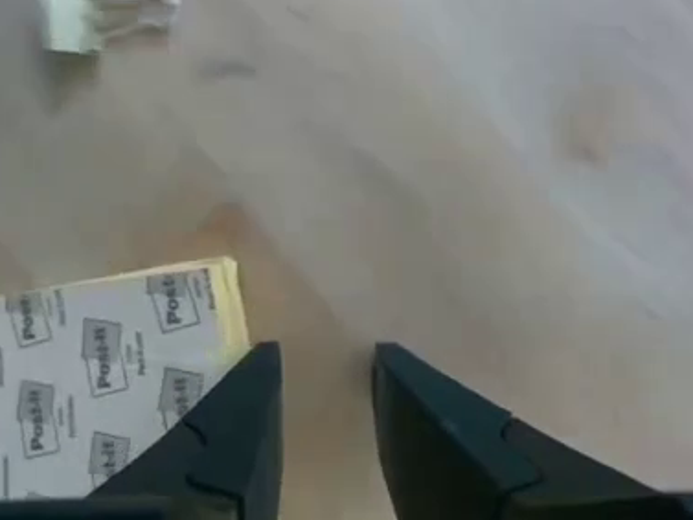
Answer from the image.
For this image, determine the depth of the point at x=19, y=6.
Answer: 4.6 inches
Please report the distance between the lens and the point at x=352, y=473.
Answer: 4.6 inches
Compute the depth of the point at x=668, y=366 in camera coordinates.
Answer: 4.4 inches
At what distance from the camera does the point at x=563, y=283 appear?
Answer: 4.4 inches
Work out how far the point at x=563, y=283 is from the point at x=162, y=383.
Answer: 3.1 inches
